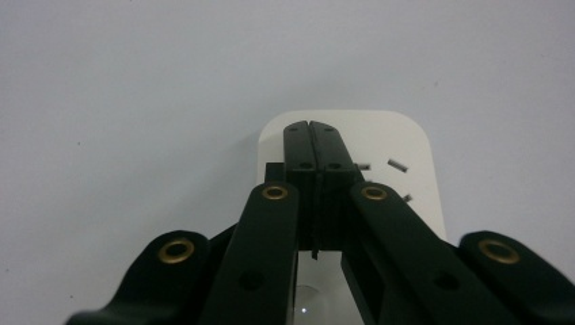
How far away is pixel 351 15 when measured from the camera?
18.4cm

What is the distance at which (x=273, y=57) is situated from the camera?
173 millimetres

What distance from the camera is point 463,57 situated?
0.172 meters

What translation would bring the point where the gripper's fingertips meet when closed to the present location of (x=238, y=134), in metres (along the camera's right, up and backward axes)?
(-0.036, 0.017, -0.042)

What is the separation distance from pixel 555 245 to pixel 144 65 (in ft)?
0.758

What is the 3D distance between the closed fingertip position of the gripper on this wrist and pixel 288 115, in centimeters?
2.3

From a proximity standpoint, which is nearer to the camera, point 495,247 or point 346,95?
point 495,247

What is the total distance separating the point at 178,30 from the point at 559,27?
23.4 centimetres

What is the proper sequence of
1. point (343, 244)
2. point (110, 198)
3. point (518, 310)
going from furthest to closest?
1. point (110, 198)
2. point (343, 244)
3. point (518, 310)

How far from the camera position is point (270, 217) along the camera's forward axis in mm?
69

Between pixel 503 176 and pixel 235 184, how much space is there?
5.27 inches

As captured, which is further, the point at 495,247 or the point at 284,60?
the point at 284,60

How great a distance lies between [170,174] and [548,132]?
0.650 feet

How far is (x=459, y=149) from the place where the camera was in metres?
0.152

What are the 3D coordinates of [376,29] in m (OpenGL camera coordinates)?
(0.054, 0.082, -0.180)

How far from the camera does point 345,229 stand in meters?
0.082

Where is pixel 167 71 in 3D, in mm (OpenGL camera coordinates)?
(-70, 53, -170)

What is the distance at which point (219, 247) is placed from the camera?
0.070 metres

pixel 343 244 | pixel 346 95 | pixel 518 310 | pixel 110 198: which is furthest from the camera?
pixel 346 95

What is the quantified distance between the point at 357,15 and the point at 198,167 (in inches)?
5.31

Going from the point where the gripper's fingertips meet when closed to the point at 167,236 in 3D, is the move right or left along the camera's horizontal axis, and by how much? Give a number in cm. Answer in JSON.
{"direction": "left", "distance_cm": 3.7}

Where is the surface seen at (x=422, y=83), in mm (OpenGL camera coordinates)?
(76, 45, -166)

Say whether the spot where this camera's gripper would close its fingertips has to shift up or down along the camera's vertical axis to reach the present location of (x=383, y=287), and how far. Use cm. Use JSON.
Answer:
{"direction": "down", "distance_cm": 2.5}

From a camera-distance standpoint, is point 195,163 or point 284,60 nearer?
point 195,163

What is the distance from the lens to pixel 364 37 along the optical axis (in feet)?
0.584

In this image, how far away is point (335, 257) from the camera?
9.4cm

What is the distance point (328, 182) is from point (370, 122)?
52mm
